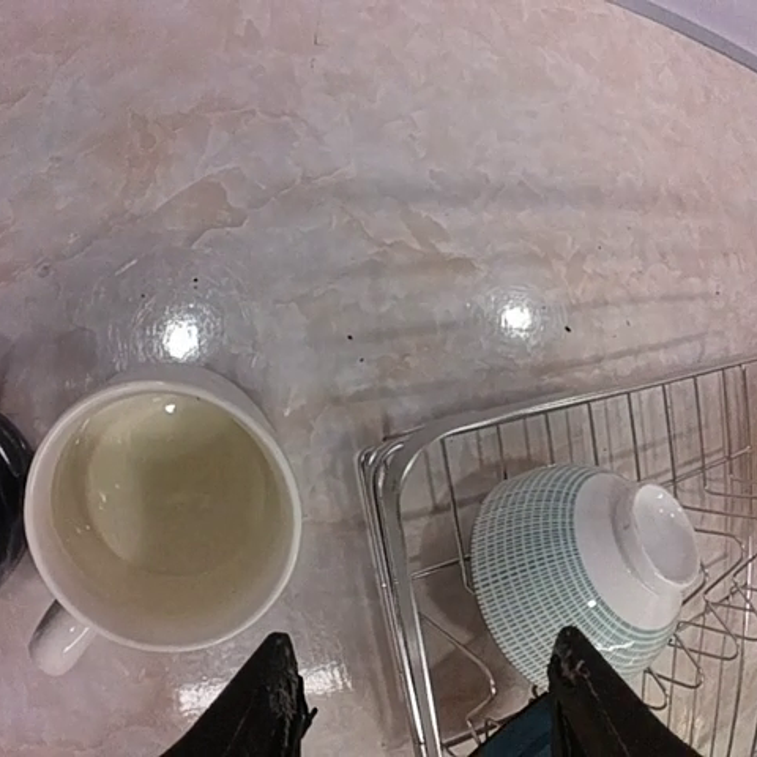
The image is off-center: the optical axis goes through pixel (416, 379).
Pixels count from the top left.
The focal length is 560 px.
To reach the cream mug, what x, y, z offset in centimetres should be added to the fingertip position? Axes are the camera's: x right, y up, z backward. (-11.6, -0.8, -13.5)
